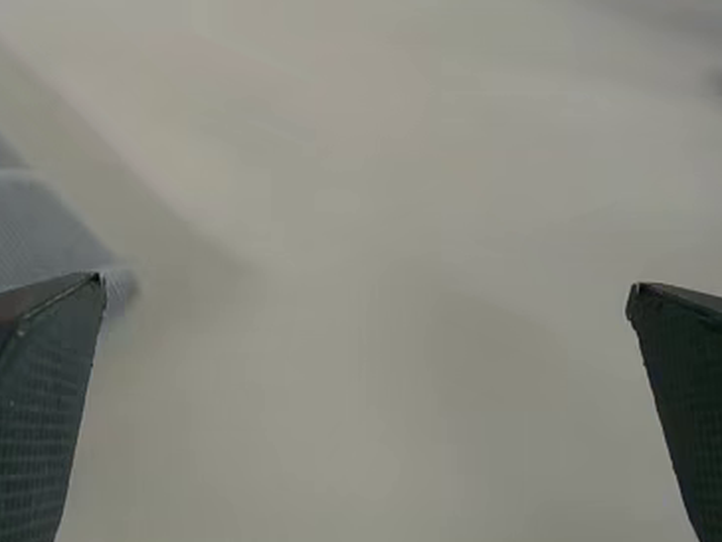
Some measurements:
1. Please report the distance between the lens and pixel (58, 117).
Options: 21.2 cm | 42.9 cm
21.2 cm
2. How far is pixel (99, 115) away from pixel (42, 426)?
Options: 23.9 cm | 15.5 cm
15.5 cm
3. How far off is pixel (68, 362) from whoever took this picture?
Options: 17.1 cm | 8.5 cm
8.5 cm
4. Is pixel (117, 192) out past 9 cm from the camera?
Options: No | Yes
Yes
